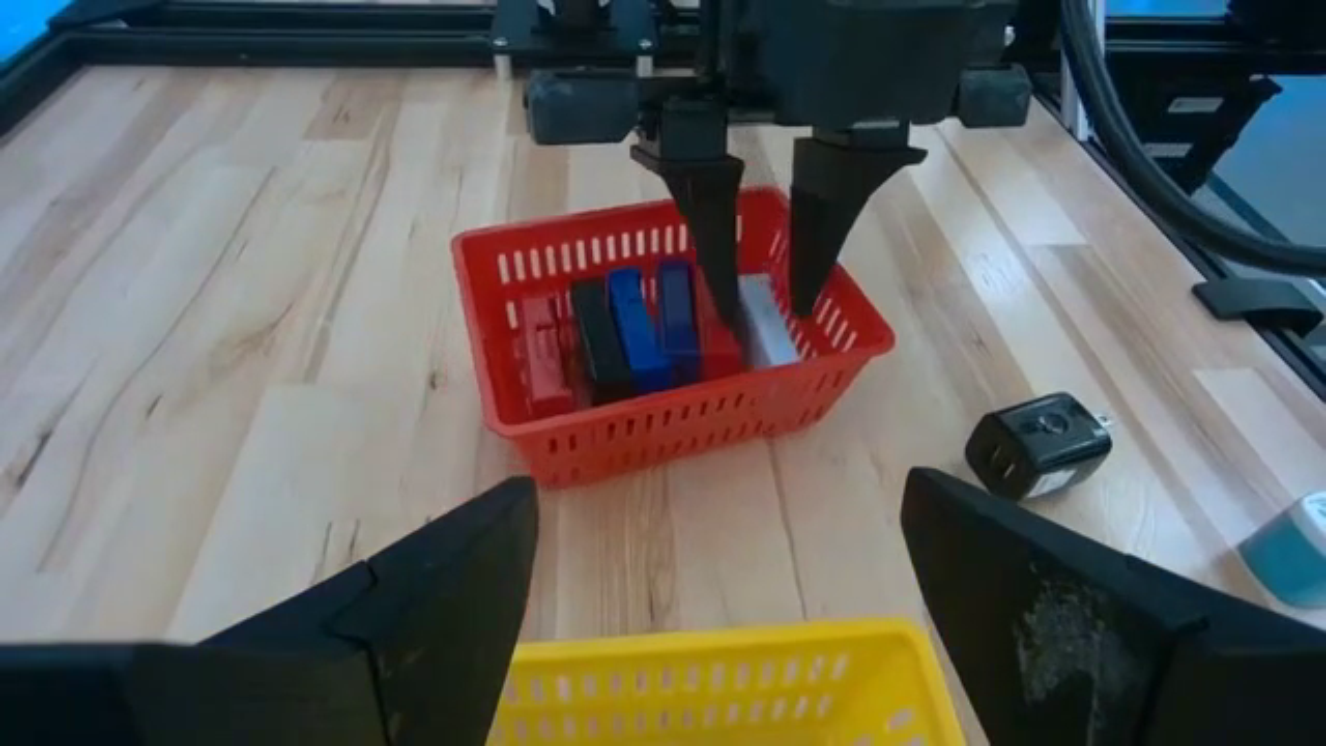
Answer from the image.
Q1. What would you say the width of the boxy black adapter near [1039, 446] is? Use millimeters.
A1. About 35 millimeters.

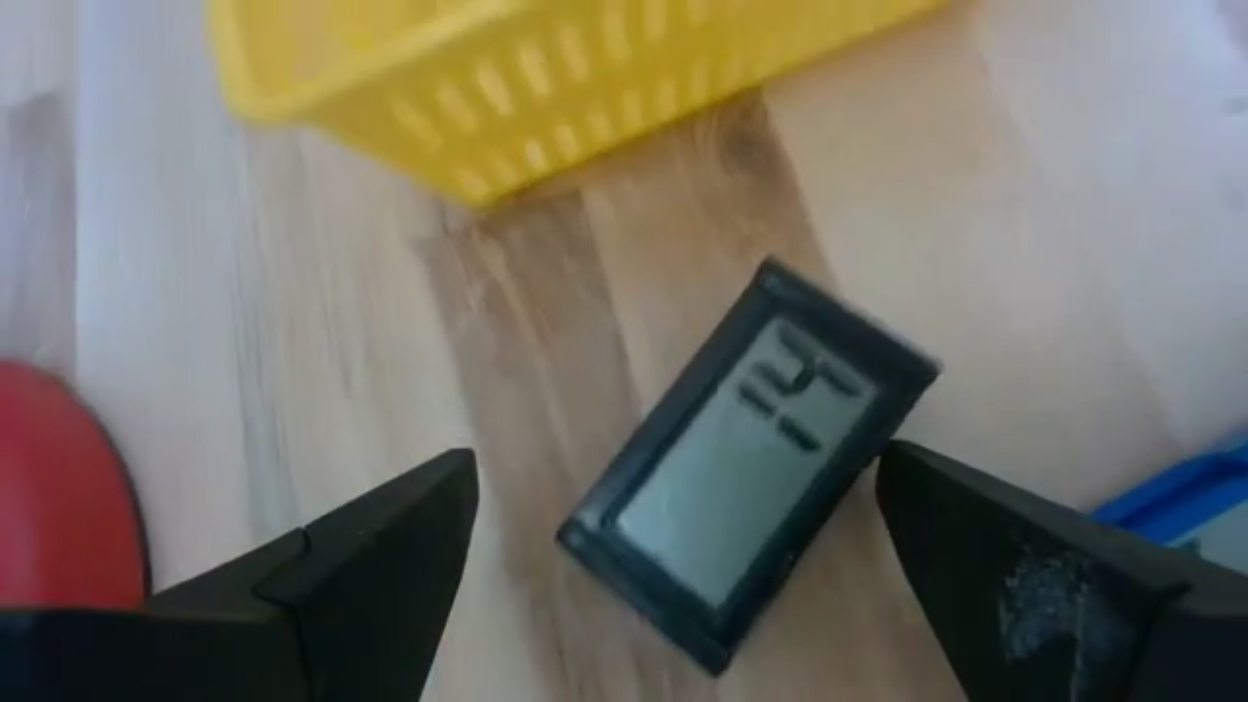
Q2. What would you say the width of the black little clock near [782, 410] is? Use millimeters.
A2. About 33 millimeters.

